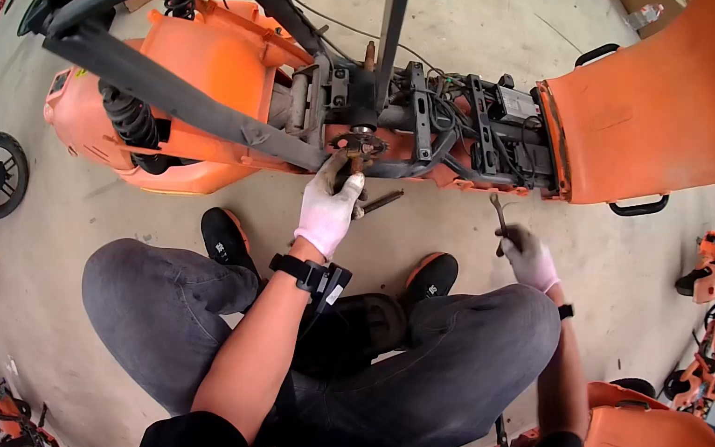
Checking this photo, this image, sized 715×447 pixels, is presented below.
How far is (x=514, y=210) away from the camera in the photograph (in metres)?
0.681

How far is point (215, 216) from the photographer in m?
0.571

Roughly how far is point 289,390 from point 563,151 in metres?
0.608

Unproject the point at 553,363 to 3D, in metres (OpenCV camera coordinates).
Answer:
(0.280, 0.200, 0.306)

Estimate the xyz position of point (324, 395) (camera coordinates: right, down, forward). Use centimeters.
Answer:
(-4.7, 24.3, 35.5)

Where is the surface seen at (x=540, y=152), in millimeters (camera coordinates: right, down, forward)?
(340, -131, 447)

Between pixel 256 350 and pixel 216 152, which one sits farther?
pixel 216 152

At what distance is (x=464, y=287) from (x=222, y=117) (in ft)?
2.075

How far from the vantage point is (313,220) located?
338 millimetres

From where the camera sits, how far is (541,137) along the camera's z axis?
472 mm

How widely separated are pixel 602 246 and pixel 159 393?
113.4 centimetres

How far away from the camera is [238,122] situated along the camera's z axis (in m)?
0.243

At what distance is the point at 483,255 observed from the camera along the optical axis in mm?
664

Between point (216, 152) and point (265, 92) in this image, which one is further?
point (265, 92)

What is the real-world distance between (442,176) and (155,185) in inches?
18.99

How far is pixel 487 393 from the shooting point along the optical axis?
0.236 m

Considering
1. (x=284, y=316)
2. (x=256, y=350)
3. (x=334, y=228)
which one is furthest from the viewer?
(x=334, y=228)

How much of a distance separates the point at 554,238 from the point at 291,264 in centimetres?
73.6

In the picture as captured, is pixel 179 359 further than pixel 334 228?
No

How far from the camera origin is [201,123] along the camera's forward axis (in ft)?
0.702

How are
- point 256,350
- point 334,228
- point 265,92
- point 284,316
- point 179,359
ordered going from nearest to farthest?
point 179,359
point 256,350
point 284,316
point 334,228
point 265,92

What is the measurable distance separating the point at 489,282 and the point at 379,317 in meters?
0.309

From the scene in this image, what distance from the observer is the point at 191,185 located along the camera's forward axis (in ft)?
1.219
